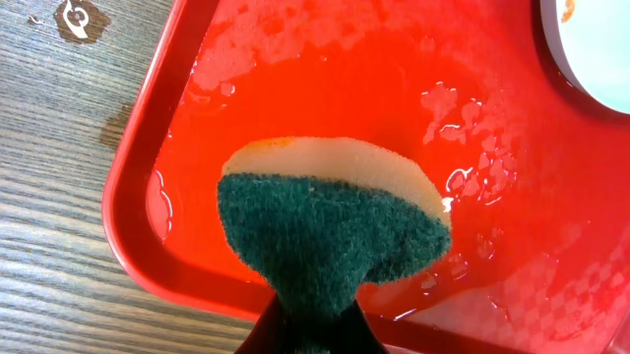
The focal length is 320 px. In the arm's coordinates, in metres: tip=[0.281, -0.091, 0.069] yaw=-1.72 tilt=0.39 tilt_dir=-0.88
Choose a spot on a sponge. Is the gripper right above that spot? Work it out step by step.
Sponge: pixel (330, 221)
Going straight down, the gripper lands at: (273, 215)
Gap right in the picture ≈ -0.003 m
Gap up in the picture ≈ 0.029 m
Picture right, in the arm's axes = (cos(yaw), sin(yaw)) = (cos(-1.72), sin(-1.72)) = (-0.149, -0.989)
Picture up, in the arm's axes = (-sin(yaw), cos(yaw)) = (0.989, -0.149)
Move = gap right × picture right + gap up × picture up = -0.003 × (-0.149, -0.989) + 0.029 × (0.989, -0.149) = (0.029, -0.001) m
Goal = tip + move = (0.281, -0.091) + (0.029, -0.001) = (0.310, -0.092) m
Length of the move = √(0.029² + (-0.001)²) = 0.029 m
Lined up (within 0.02 m)? 0.029 ≥ 0.02, so no
